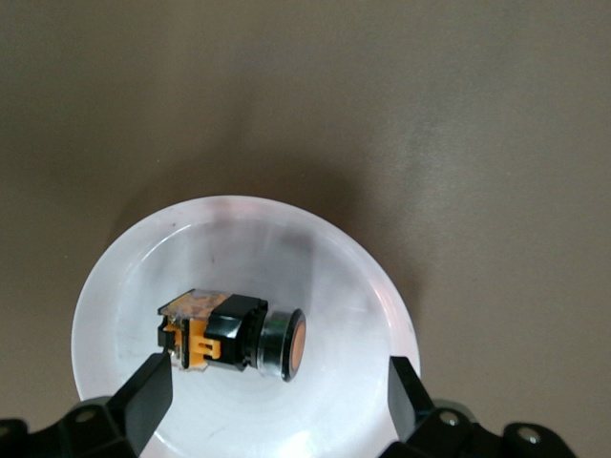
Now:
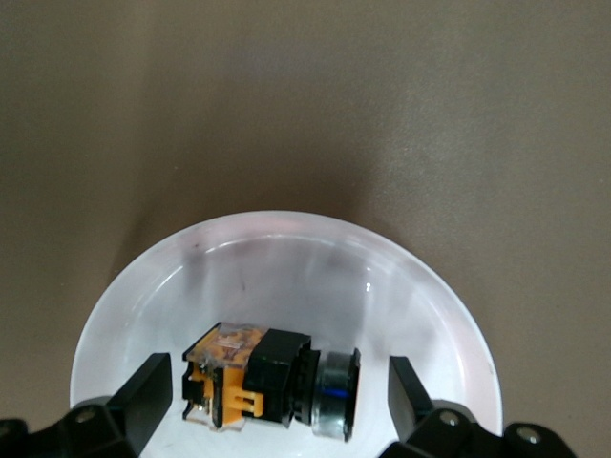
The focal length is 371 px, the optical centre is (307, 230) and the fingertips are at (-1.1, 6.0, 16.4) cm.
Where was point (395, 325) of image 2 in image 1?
[337, 293]
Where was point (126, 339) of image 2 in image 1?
[117, 301]
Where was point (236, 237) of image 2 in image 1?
[206, 217]
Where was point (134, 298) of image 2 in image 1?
[123, 267]
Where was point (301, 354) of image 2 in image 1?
[254, 312]
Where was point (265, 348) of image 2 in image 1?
[225, 307]
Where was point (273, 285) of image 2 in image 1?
[237, 258]
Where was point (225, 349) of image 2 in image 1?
[194, 307]
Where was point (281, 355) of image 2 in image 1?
[236, 312]
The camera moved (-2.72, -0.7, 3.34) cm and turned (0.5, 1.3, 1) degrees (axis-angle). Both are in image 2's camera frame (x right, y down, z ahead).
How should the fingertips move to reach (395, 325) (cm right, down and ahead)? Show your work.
Match in image 1: (337, 293)
Lens distortion: small
Without the rotation = (337, 293) rotated by (-0.5, -1.3, -1) degrees = (330, 296)
Shift in x = 330 - 395 = -65 px
Pixels from centre = 330 - 307 = 23 px
Depth = (focal length * move right - pixels from centre * move ahead) / shift = (371 * (-2.72) - 23 * 3.34) / (-65) = (-1009.12 - 76.82) / (-65) = -1085.94 / (-65) = 16.7 cm
Right of the camera = (x - centre x) * depth / focal length = (395 - 307) * 16.7 / 371 = 4.0 cm
Down from the camera = (y - centre y) * depth / focal length = (325 - 230) * 16.7 / 371 = 4.3 cm
From the fingertips = (right, down, depth) - fingertips = (4.0, 4.3, 16.7) - (-1.1, 6.0, 16.4) = (5.1, -1.7, 0.3) cm
Between the fingers? no
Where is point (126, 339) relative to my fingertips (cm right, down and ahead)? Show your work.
Match in image 1: (117, 301)
Lens distortion: small
Without the rotation = (117, 301) rotated by (-0.5, -1.3, -1) degrees = (107, 309)
Shift in y = 309 - 339 = -30 px
Pixels from centre = 309 - 230 = 79 px
Depth = (focal length * move down - pixels from centre * move ahead) / shift = (371 * (-0.7) - 79 * 3.34) / (-30) = (-259.7 - 263.86) / (-30) = -523.56 / (-30) = 17.5 cm
Right of the camera = (x - centre x) * depth / focal length = (126 - 307) * 17.5 / 371 = -8.5 cm
Down from the camera = (y - centre y) * depth / focal length = (339 - 230) * 17.5 / 371 = 5.1 cm
From the fingertips = (right, down, depth) - fingertips = (-8.5, 5.1, 17.5) - (-1.1, 6.0, 16.4) = (-7.4, -0.9, 1.1) cm
Between the fingers? no
